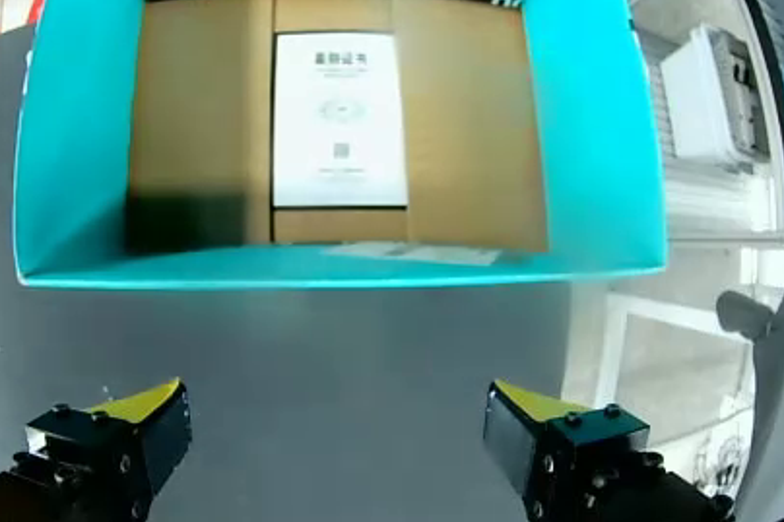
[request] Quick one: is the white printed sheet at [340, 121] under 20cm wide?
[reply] Yes.
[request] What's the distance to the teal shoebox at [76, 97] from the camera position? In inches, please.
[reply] Somewhere near 9.8in.
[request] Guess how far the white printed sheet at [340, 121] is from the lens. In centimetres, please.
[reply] Looks like 34.9cm.
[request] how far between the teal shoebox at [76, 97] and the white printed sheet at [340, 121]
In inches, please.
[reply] Somewhere around 8.8in.
